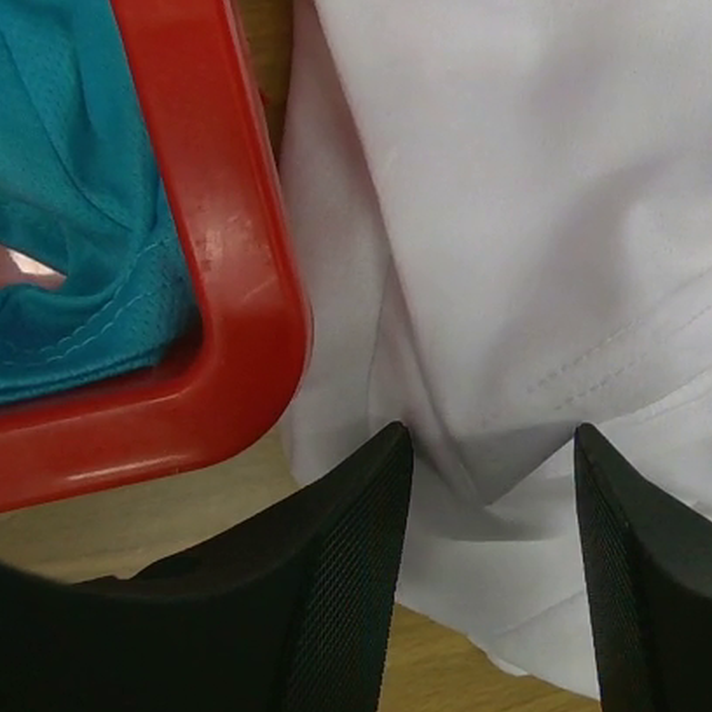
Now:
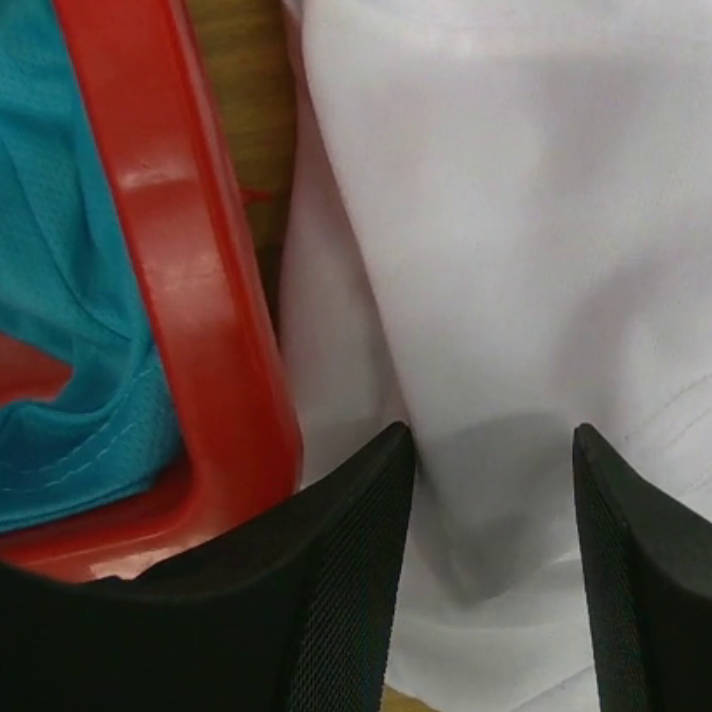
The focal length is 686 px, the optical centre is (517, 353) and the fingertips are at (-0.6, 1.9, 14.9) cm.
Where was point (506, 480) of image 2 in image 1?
[511, 388]
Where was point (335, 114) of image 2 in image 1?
[339, 21]
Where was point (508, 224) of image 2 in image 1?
[507, 124]
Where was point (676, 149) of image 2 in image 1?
[670, 51]
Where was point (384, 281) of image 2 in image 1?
[386, 180]
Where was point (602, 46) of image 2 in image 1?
out of view
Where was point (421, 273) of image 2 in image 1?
[425, 174]
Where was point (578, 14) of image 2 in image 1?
out of view
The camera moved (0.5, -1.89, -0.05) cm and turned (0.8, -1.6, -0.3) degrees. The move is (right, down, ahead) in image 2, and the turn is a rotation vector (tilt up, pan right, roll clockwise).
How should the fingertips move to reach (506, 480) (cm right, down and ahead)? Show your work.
Match in image 1: (511, 388)
Lens distortion: small
Without the rotation = (511, 388) rotated by (-0.8, 1.6, 0.3) degrees = (530, 398)
Shift in y = 398 − 480 = -82 px
Pixels from centre = 398 − 353 = 45 px
Depth = (focal length × move down − pixels from centre × move ahead) ÷ shift = (686 × (-1.89) − 45 × (-0.05)) ÷ (-82) = (-1296.54 − (-2.25)) ÷ (-82) = -1294.29 ÷ (-82) = 15.8 cm
Right of the camera = (x − centre x) × depth ÷ focal length = (506 − 517) × 15.8 ÷ 686 = -0.3 cm
Down from the camera = (y − centre y) × depth ÷ focal length = (480 − 353) × 15.8 ÷ 686 = 2.9 cm
Offset = (right, down, depth) − fingertips = (-0.3, 2.9, 15.8) − (-0.6, 1.9, 14.9) = (0.3, 1.0, 0.9) cm
Between the fingers? maybe
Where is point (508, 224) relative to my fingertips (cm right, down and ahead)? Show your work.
Match in image 1: (507, 124)
Lens distortion: small
Without the rotation = (507, 124) rotated by (-0.8, 1.6, 0.3) degrees = (527, 135)
Shift in y = 135 − 224 = -89 px
Pixels from centre = 135 − 353 = -218 px
Depth = (focal length × move down − pixels from centre × move ahead) ÷ shift = (686 × (-1.89) − (-218) × (-0.05)) ÷ (-89) = (-1296.54 − 10.9) ÷ (-89) = -1307.44 ÷ (-89) = 14.7 cm
Right of the camera = (x − centre x) × depth ÷ focal length = (508 − 517) × 14.7 ÷ 686 = -0.2 cm
Down from the camera = (y − centre y) × depth ÷ focal length = (224 − 353) × 14.7 ÷ 686 = -2.8 cm
Offset = (right, down, depth) − fingertips = (-0.2, -2.8, 14.7) − (-0.6, 1.9, 14.9) = (0.4, -4.7, -0.2) cm
Between the fingers? no
